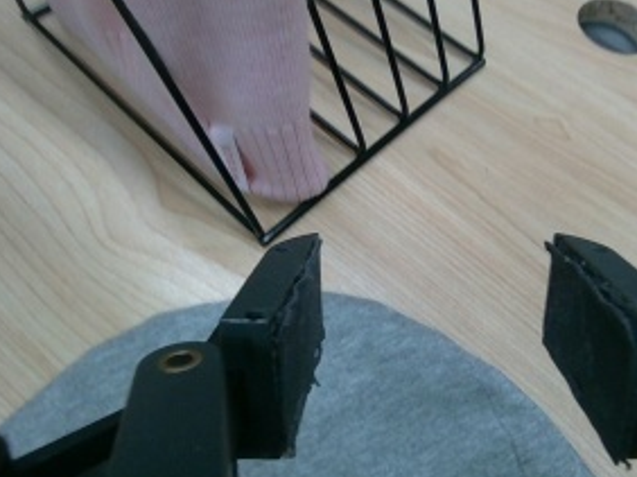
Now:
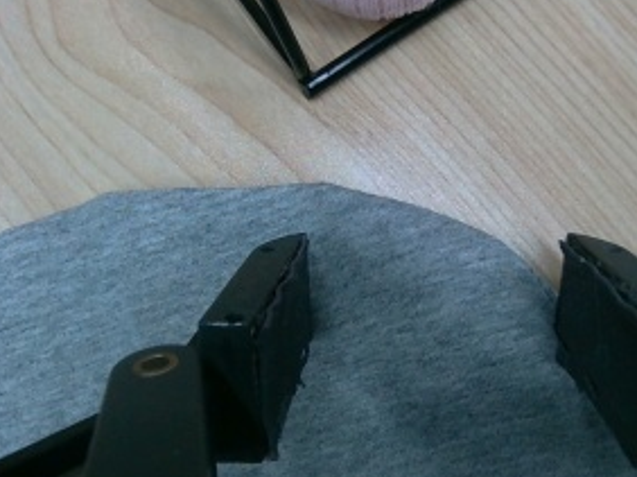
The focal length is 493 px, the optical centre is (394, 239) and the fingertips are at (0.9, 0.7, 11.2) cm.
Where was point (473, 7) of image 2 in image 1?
[347, 188]
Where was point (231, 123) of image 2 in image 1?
[221, 267]
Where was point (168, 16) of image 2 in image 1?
[175, 214]
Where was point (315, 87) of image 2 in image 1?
[267, 240]
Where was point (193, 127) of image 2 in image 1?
[198, 272]
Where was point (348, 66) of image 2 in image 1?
[284, 227]
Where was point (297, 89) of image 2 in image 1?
[257, 243]
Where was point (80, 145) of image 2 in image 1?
[130, 292]
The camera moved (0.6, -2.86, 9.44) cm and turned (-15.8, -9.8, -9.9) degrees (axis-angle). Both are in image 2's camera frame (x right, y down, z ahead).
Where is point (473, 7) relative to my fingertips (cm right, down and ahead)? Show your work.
In image 1: (347, 188)
Lens distortion: small
Corrected for the turn = (347, 188) rotated by (15.8, 9.8, 9.9) degrees = (454, 43)
Parallax in y = 43 - 7 = 36 px
Pixels from centre = 43 - 239 = -196 px
Depth = (focal length * move down - pixels from centre * move ahead) / parallax = (493 * (-2.86) - (-196) * 9.44) / 36 = (-1409.98 - (-1850.24)) / 36 = 440.26 / 36 = 12.2 cm
Right of the camera = (x - centre x) * depth / focal length = (473 - 394) * 12.2 / 493 = 2.0 cm
Down from the camera = (y - centre y) * depth / focal length = (7 - 239) * 12.2 / 493 = -5.7 cm
Offset = (right, down, depth) - fingertips = (2.0, -5.7, 12.2) - (0.9, 0.7, 11.2) = (1.1, -6.4, 1.0) cm
If I closed now, would that point be between the fingertips? no
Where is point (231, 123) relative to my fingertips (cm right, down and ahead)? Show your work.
In image 1: (221, 267)
Lens distortion: small
Corrected for the turn = (221, 267) rotated by (15.8, 9.8, 9.9) degrees = (317, 108)
Parallax in x = 317 - 231 = 86 px
Pixels from centre = 317 - 394 = -77 px
Depth = (focal length * move right - pixels from centre * move ahead) / parallax = (493 * 0.6 - (-77) * 9.44) / 86 = (295.8 - (-726.88)) / 86 = 1022.68 / 86 = 11.9 cm
Right of the camera = (x - centre x) * depth / focal length = (231 - 394) * 11.9 / 493 = -3.9 cm
Down from the camera = (y - centre y) * depth / focal length = (123 - 239) * 11.9 / 493 = -2.8 cm
Offset = (right, down, depth) - fingertips = (-3.9, -2.8, 11.9) - (0.9, 0.7, 11.2) = (-4.8, -3.5, 0.7) cm
If I closed now, would that point be between the fingertips? no
